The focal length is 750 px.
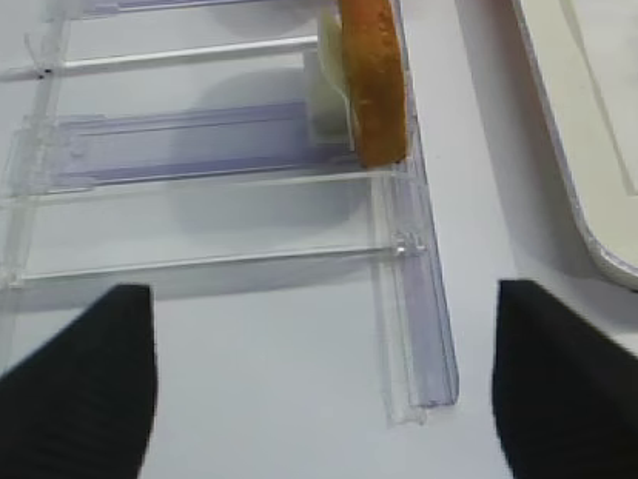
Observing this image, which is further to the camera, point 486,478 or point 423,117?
point 423,117

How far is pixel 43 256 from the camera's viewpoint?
325 millimetres

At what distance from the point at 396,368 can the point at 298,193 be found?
88 mm

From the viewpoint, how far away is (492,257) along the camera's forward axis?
0.31 meters

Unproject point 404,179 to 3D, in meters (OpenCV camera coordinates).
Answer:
(0.038, -0.026, 0.330)

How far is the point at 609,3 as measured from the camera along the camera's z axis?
1.204 feet

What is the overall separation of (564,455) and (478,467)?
18.6 centimetres

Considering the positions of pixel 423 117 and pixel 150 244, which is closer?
pixel 150 244

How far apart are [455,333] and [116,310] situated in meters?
0.21

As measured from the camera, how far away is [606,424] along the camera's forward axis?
8.1cm

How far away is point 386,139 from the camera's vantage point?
0.28m

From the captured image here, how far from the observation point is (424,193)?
326 mm

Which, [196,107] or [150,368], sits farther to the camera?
[196,107]

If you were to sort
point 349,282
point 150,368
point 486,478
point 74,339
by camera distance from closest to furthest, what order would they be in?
1. point 74,339
2. point 150,368
3. point 486,478
4. point 349,282

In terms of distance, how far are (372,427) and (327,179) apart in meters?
0.11

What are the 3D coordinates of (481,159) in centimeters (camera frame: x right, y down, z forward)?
(7.2, -3.5, 33.3)

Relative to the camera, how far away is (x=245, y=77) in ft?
1.20

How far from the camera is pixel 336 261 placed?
314 millimetres

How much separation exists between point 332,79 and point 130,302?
0.19 metres

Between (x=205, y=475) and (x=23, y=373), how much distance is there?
0.20m

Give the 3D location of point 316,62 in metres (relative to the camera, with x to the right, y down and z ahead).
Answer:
(-0.001, -0.072, 0.303)

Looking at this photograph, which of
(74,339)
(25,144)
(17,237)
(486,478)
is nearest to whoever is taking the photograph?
(74,339)

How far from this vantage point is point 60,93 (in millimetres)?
369
